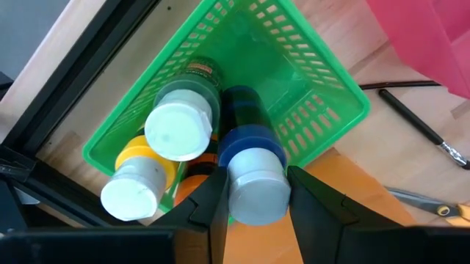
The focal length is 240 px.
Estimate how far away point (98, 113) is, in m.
0.20
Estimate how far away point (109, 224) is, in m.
0.23
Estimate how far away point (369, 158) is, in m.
0.23
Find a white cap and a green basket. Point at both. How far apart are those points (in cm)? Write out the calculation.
White cap: pixel (178, 127), depth ≈ 9.9 cm
Green basket: pixel (255, 34), depth ≈ 17.4 cm
Offset in the image plane ≈ 8.0 cm
Depth offset = 17.4 - 9.9 = 7.5 cm
Straight-line distance = sqrt(offset in the image plane^2 + depth offset^2) = sqrt(8.0^2 + 7.5^2) = 11.0 cm
